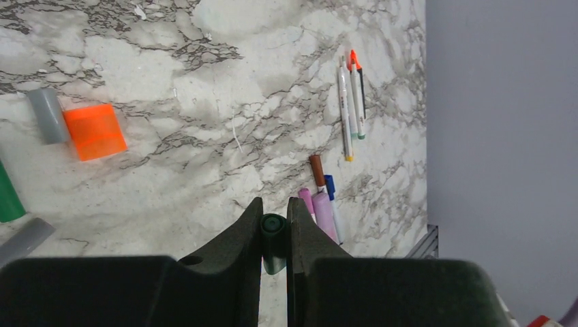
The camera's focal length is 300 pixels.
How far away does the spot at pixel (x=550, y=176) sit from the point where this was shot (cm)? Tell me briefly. Looks like 59.9 centimeters.
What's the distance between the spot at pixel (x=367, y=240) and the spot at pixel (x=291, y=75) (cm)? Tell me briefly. About 30.3 centimeters apart.
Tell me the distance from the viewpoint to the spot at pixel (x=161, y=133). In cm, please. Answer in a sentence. It's 21.9 centimeters away.
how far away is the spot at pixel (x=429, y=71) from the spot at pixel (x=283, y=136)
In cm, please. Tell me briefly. Approximately 54.4 centimeters.
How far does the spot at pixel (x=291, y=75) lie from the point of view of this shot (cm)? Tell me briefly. Roughly 32.6 centimeters from the viewpoint.
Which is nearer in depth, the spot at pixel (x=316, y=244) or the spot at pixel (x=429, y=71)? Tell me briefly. Closer: the spot at pixel (x=316, y=244)
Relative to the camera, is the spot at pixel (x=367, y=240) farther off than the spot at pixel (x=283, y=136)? yes
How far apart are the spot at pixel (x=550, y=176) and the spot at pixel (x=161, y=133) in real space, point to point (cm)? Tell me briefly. Best guess: 73.4 centimeters.
